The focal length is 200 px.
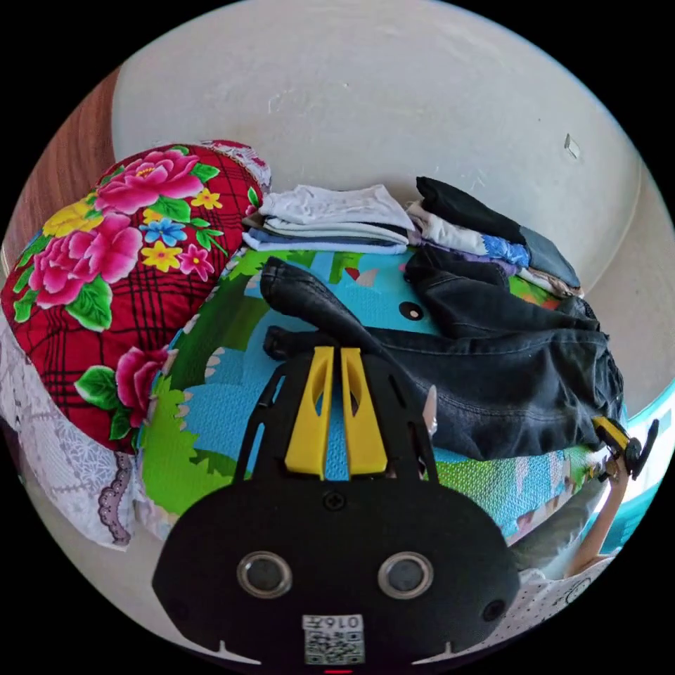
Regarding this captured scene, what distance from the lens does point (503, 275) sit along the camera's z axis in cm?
36.6

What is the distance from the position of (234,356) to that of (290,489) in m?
0.266

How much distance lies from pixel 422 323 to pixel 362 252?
244 mm

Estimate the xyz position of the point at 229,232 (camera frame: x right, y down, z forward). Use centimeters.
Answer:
(-24.9, -25.1, 36.5)

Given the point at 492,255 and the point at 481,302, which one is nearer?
the point at 481,302

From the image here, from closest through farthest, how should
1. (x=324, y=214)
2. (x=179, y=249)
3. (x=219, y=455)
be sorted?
(x=219, y=455) → (x=179, y=249) → (x=324, y=214)

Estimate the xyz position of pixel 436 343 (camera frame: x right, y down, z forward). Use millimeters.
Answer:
(159, -1, 304)

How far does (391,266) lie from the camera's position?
1.462ft

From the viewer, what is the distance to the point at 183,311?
26.4 cm

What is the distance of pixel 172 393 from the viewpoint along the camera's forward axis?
22.2 cm

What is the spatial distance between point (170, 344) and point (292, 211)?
379 millimetres

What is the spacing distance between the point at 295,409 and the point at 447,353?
29.0 centimetres

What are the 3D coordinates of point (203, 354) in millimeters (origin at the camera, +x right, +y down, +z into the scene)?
(-212, 15, 266)

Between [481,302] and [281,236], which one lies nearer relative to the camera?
[481,302]

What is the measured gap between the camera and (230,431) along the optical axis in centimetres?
21.2

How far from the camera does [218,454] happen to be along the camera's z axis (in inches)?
7.64

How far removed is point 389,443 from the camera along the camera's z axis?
6.7cm

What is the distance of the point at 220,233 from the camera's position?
0.346 metres

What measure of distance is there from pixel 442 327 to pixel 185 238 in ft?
1.678

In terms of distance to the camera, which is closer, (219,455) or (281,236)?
(219,455)

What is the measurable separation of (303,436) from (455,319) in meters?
0.331

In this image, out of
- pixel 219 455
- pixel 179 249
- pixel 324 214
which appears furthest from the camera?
pixel 324 214

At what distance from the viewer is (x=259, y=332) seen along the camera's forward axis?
302 mm
